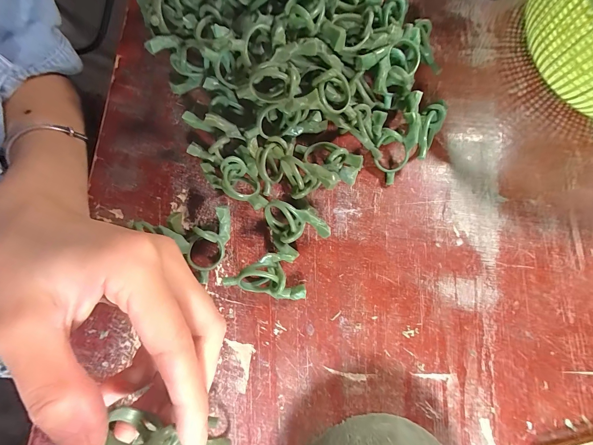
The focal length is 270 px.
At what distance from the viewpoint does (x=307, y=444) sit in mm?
166

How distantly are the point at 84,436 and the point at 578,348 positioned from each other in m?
0.27

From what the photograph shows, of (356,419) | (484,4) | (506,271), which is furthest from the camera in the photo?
(484,4)

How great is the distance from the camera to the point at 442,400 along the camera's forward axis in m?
0.17

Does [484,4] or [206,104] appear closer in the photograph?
[206,104]

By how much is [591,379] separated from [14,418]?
1.42 m

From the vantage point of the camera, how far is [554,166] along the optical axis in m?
0.20

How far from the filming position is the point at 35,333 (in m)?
0.10

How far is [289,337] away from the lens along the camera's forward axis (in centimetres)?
17.7

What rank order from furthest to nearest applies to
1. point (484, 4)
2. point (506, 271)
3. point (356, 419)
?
point (484, 4) > point (506, 271) > point (356, 419)

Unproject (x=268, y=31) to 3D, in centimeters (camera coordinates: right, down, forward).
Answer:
(-1.6, -10.9, 15.5)

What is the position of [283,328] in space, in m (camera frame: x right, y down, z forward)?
(-0.009, 0.069, 0.177)

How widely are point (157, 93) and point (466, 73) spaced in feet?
0.77

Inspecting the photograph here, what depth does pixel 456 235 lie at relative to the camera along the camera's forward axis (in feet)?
0.63

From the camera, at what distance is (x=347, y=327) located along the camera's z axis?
179mm

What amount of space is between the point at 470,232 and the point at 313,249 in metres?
0.11

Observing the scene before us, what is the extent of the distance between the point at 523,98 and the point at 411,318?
188 millimetres

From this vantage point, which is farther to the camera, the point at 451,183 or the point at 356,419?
the point at 451,183

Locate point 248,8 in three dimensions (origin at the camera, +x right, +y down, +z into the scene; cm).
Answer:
(-2.9, -13.0, 16.5)

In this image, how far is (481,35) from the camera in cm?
21.6

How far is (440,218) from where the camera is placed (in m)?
0.19

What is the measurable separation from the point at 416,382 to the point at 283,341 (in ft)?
0.29

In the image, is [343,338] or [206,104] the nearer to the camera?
[343,338]
